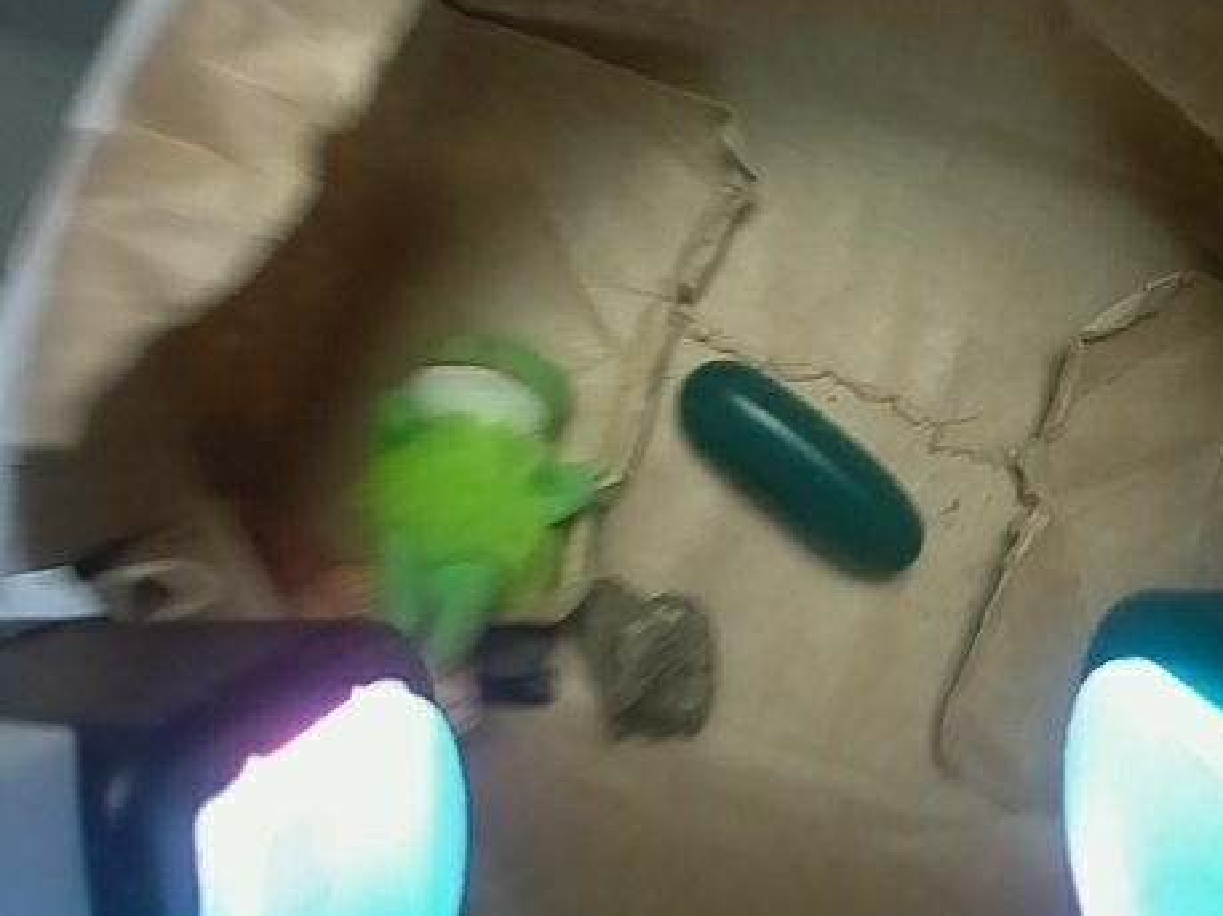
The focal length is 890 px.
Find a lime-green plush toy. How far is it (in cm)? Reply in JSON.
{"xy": [468, 490], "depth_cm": 18.2}
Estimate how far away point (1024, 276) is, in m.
0.241
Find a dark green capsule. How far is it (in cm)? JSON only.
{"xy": [749, 423], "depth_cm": 21.6}
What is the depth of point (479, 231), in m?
0.232
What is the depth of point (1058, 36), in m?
0.217
